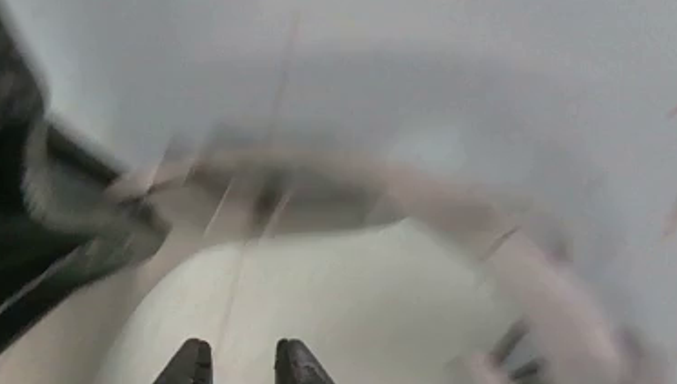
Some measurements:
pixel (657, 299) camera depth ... 22.7 cm
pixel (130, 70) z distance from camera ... 23.0 cm
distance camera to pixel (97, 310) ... 22.2 cm
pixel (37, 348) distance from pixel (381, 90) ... 12.3 cm
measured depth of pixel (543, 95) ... 22.7 cm
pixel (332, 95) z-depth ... 22.9 cm
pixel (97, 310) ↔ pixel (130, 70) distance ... 7.2 cm
